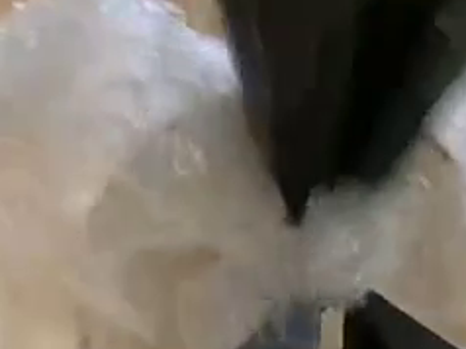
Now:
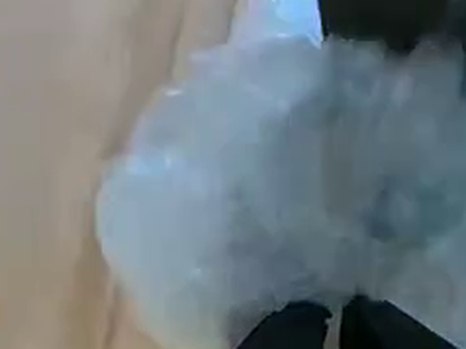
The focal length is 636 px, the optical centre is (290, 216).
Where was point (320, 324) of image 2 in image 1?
on the gripper
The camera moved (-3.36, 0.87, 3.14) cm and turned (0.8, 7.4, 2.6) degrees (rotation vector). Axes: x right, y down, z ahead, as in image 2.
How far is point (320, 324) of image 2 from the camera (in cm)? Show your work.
Match in image 1: it moves with the camera, so can't triangulate
Estimated depth ≈ 9.0 cm
